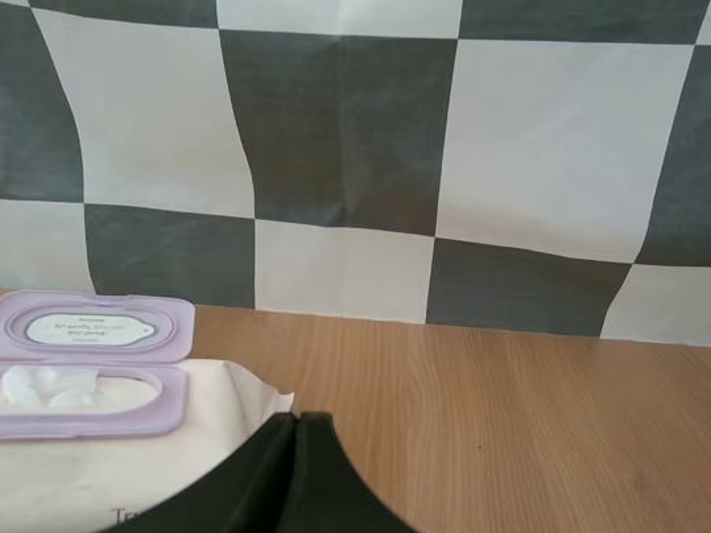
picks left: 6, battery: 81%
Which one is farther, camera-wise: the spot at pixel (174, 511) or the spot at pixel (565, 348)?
spot at pixel (565, 348)
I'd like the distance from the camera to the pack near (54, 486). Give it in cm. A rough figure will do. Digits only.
20
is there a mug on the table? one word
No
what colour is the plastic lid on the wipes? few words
Light purple
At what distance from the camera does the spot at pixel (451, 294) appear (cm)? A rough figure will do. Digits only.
45
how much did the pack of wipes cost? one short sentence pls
I can't tell the price from the photo.
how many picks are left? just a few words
6 picks
